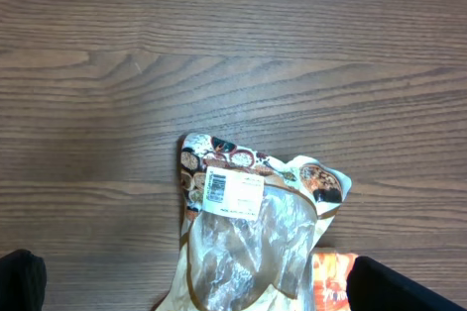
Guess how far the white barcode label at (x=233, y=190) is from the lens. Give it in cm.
Roughly 27.1 centimeters.

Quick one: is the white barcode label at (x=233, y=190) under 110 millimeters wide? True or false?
True.

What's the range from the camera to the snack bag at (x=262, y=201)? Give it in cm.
Roughly 27.1 centimeters.

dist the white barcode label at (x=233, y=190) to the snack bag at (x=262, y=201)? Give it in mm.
Roughly 26 millimeters.

